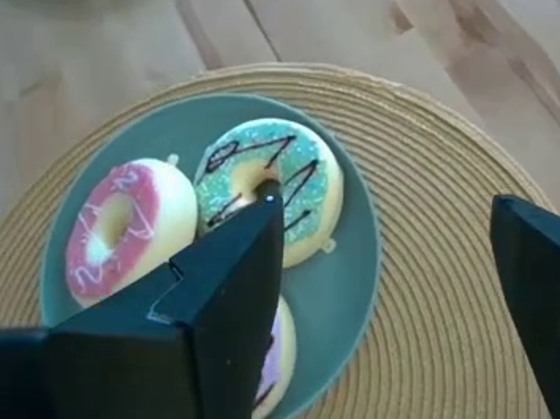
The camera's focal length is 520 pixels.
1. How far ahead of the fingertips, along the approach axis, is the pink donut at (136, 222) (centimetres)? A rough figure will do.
approx. 12 centimetres
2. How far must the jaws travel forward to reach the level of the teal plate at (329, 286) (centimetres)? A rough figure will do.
approx. 13 centimetres
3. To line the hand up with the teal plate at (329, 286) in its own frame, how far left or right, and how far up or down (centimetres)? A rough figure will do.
2 centimetres to the left, then 11 centimetres down
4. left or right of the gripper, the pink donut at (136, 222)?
left
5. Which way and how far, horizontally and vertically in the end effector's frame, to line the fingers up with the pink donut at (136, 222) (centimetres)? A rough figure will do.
11 centimetres to the left, then 7 centimetres down
